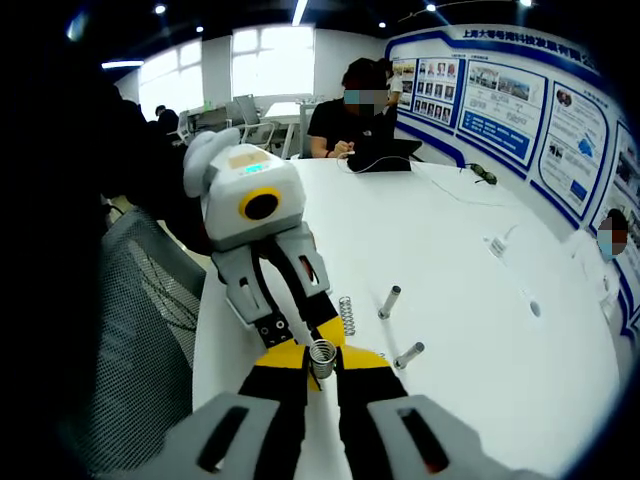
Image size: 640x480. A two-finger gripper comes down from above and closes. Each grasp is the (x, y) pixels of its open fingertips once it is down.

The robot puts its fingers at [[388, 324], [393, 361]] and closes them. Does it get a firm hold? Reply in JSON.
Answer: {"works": false, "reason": "slips"}

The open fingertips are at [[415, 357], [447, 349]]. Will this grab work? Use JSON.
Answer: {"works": false, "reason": "finger_hits_object"}

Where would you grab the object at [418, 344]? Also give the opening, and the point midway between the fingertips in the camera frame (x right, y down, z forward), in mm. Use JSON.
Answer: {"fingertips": [[393, 359], [422, 354]], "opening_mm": 36, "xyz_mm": [92, 120, 194]}

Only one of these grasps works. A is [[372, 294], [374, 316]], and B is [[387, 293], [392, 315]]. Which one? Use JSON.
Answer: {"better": "B", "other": "slips"}

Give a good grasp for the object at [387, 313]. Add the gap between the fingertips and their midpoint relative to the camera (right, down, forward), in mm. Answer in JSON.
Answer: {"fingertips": [[387, 293], [392, 315]], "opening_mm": 32, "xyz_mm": [83, 71, 246]}

